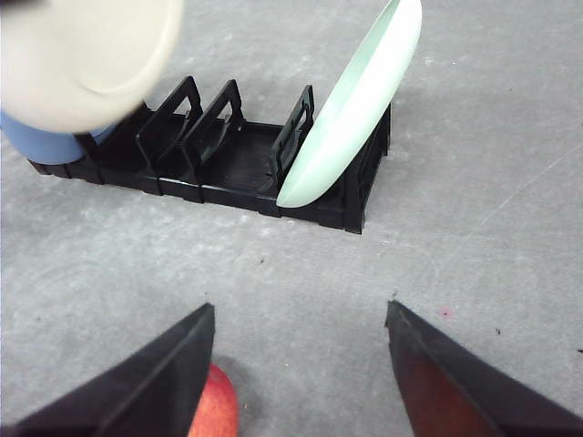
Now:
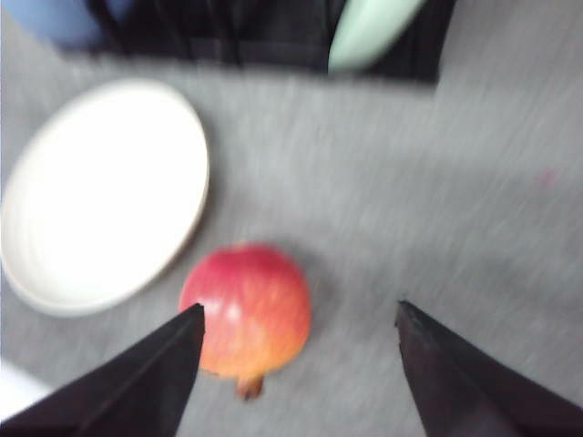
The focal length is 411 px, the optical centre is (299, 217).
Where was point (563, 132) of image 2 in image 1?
[456, 279]
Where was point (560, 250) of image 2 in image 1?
hidden
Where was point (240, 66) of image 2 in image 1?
[202, 202]
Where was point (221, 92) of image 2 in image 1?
[181, 221]
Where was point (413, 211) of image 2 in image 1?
[337, 338]
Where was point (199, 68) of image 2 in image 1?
[164, 200]
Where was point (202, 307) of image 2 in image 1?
on the gripper
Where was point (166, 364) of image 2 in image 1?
on the gripper
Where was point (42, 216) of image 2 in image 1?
out of view
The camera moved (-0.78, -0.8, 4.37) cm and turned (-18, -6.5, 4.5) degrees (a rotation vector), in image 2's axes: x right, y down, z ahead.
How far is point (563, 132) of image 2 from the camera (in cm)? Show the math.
In image 1: (456, 279)
Lens distortion: small
Without the rotation = (456, 279) rotated by (18, 6.5, -4.5) degrees = (513, 133)
Parallax in x = 513 - 563 = -50 px
Pixels from centre = 513 - 299 = 214 px
Depth = (focal length * move right - pixels from centre * move ahead) / parallax = (411 * (-0.78) - 214 * 4.37) / (-50) = (-320.58 - 935.18) / (-50) = -1255.76 / (-50) = 25.1 cm
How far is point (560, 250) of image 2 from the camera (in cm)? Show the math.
In image 1: hidden, so can't triangulate
Depth: about 23.6 cm
